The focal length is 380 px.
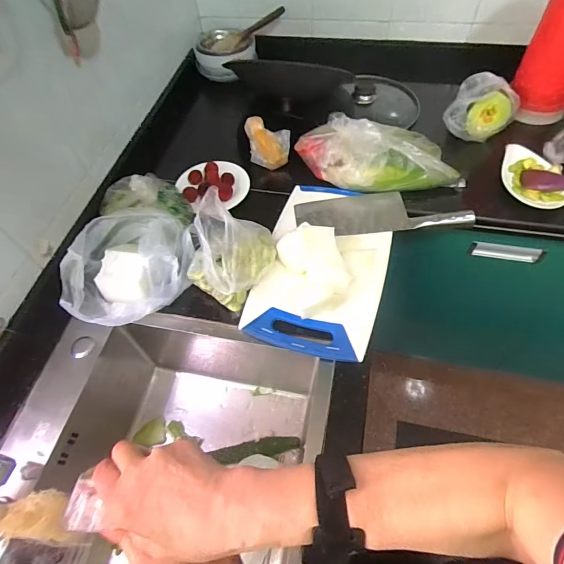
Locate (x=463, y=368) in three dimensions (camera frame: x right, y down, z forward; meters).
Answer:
(0.647, 0.308, 1.341)

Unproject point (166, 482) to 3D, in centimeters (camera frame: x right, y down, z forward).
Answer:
(-9.1, 15.8, 29.6)

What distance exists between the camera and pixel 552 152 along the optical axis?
0.760 m

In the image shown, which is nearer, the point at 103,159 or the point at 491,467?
the point at 491,467

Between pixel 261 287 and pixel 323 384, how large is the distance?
0.640 ft

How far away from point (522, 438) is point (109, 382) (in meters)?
1.262

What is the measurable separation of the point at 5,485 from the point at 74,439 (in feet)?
0.322

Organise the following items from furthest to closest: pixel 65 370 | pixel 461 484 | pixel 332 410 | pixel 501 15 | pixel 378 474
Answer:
pixel 501 15 > pixel 65 370 > pixel 332 410 > pixel 378 474 > pixel 461 484

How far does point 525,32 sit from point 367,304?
32.43 inches

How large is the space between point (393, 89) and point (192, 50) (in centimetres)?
51.8

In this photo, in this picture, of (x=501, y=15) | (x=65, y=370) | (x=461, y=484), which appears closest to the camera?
(x=461, y=484)

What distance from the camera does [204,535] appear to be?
0.277m

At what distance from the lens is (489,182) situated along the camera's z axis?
0.736 metres

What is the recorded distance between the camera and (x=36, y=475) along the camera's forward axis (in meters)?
0.526

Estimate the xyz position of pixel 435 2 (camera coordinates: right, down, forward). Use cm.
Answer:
(37.2, -67.5, 90.8)

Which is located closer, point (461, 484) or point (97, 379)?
point (461, 484)

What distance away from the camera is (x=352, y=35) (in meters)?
0.992

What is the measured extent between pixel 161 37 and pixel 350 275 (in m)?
0.749

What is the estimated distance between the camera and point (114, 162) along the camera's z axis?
2.562ft

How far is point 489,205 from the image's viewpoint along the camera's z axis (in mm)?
722

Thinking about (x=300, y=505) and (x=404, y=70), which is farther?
(x=404, y=70)

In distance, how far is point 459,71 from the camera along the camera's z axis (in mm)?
992

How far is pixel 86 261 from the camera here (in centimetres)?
64.3
